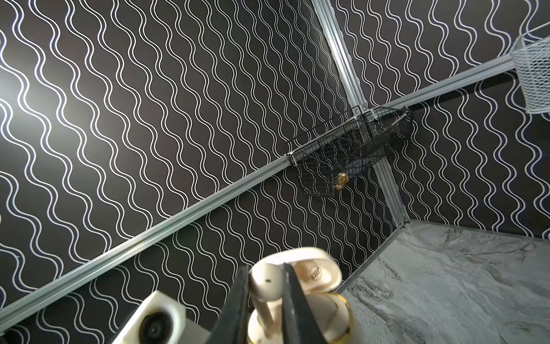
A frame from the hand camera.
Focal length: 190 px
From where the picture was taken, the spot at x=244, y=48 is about 547 mm away.
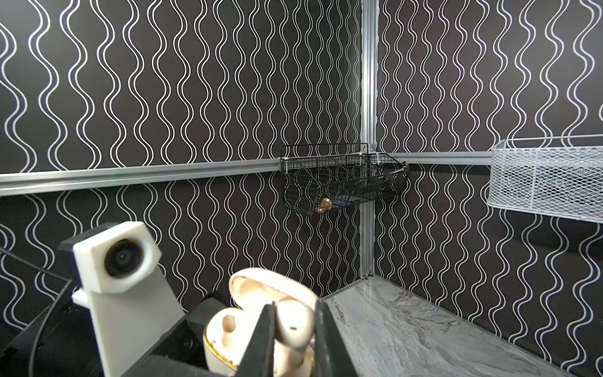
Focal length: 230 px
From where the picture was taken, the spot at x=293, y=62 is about 615 mm away.
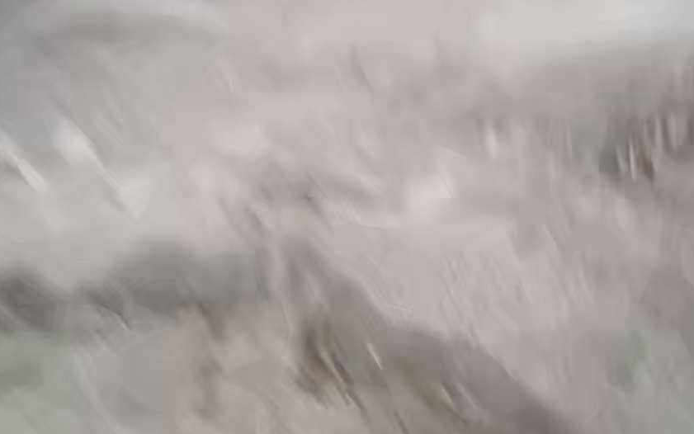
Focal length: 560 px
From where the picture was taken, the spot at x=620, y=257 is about 215 mm away.
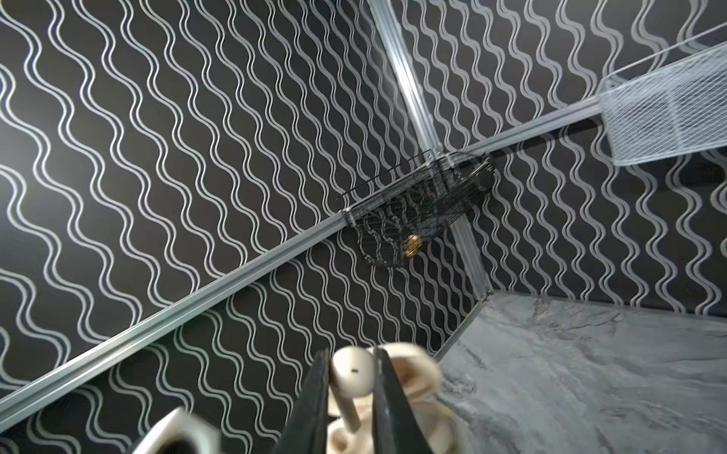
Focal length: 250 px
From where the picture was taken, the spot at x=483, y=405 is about 464 mm away.
